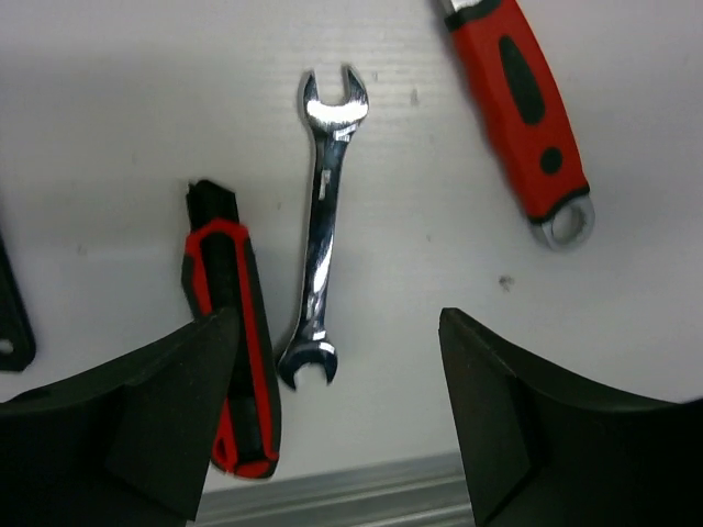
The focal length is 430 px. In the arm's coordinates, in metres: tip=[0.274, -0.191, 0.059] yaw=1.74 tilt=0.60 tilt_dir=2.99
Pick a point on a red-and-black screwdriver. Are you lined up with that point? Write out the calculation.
Red-and-black screwdriver: pixel (256, 362)
Where the gripper would land if lowered straight down: (317, 267)
Offset right in the image ≈ -0.031 m
Offset up in the image ≈ -0.041 m
Image right, in the arm's axes = (cos(yaw), sin(yaw)) = (cos(1.74), sin(1.74)) = (-0.168, 0.986)
Image up, in the arm's axes = (-sin(yaw), cos(yaw)) = (-0.986, -0.168)
Move = offset right × image right + offset up × image up = -0.031 × (-0.168, 0.986) + (-0.041) × (-0.986, -0.168) = (0.046, -0.024) m
Goal = tip + move = (0.274, -0.191) + (0.046, -0.024) = (0.320, -0.215) m
Distance to move = √(0.046² + (-0.024)²) = 0.052 m
Lined up (within 0.02 m)? 0.052 ≥ 0.02, so no
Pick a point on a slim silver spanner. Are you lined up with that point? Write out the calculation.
Slim silver spanner: pixel (322, 231)
Where the gripper would land if lowered straight down: (317, 267)
Offset right in the image ≈ 0.003 m
Offset up in the image ≈ 0.018 m
Image right, in the arm's axes = (cos(yaw), sin(yaw)) = (cos(1.74), sin(1.74)) = (-0.168, 0.986)
Image up, in the arm's axes = (-sin(yaw), cos(yaw)) = (-0.986, -0.168)
Move = offset right × image right + offset up × image up = 0.003 × (-0.168, 0.986) + 0.018 × (-0.986, -0.168) = (-0.018, 0.000) m
Goal = tip + move = (0.274, -0.191) + (-0.018, 0.000) = (0.256, -0.191) m
Distance to move = √((-0.018)² + 0.000²) = 0.018 m
Lined up (within 0.02 m)? 0.018 < 0.02, so yes
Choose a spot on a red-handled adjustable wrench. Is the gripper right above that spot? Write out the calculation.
Red-handled adjustable wrench: pixel (522, 99)
Where the gripper would land if lowered straight down: (317, 267)
Offset right in the image ≈ 0.090 m
Offset up in the image ≈ 0.074 m
Image right, in the arm's axes = (cos(yaw), sin(yaw)) = (cos(1.74), sin(1.74)) = (-0.168, 0.986)
Image up, in the arm's axes = (-sin(yaw), cos(yaw)) = (-0.986, -0.168)
Move = offset right × image right + offset up × image up = 0.090 × (-0.168, 0.986) + 0.074 × (-0.986, -0.168) = (-0.088, 0.076) m
Goal = tip + move = (0.274, -0.191) + (-0.088, 0.076) = (0.186, -0.115) m
Distance to move = √((-0.088)² + 0.076²) = 0.116 m
Lined up (within 0.02 m)? 0.116 ≥ 0.02, so no
